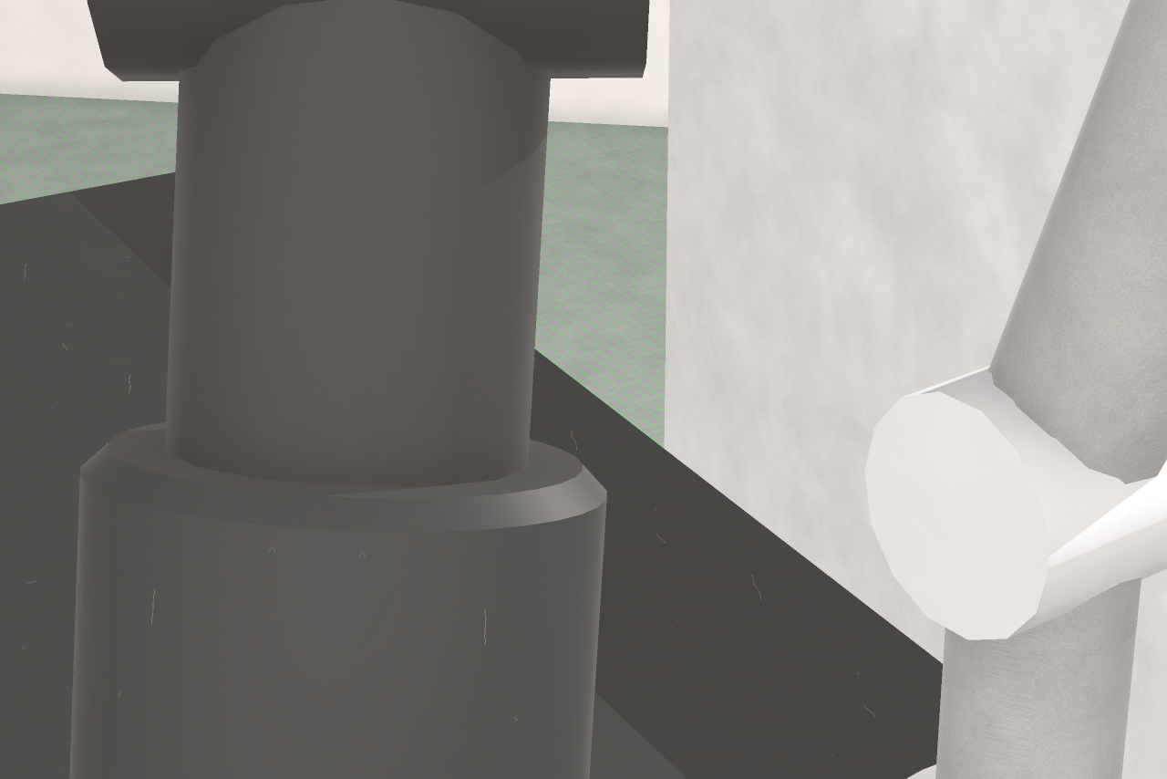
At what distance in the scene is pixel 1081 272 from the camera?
828mm

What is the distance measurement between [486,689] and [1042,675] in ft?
2.104

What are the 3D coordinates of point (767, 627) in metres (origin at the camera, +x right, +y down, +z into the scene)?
(0.080, 0.103, 1.174)

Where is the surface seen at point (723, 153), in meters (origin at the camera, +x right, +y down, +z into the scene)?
(0.093, -0.157, 1.803)

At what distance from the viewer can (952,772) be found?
944 millimetres

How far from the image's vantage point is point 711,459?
6.258ft

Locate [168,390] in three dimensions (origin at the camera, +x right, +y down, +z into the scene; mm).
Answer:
(-47, 0, 302)

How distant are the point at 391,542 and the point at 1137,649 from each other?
1.280 m

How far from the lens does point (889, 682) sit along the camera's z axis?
1132mm

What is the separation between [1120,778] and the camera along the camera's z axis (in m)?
0.944

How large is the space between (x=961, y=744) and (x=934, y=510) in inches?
3.74

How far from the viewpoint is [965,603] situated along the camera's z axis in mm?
892

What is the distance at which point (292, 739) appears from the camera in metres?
0.284

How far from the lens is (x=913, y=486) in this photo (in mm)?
898

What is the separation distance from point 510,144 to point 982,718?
0.661 meters

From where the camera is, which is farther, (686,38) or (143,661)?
(686,38)

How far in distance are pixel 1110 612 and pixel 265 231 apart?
0.655 meters

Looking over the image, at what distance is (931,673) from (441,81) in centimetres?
88.1

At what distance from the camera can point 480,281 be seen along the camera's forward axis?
0.293m

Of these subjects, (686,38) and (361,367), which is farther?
(686,38)
